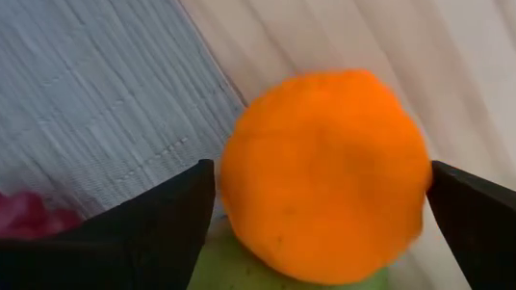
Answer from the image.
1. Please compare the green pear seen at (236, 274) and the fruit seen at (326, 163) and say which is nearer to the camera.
fruit
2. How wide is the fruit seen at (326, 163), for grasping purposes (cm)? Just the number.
6.7
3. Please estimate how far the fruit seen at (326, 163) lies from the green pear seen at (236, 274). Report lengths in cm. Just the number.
6.1
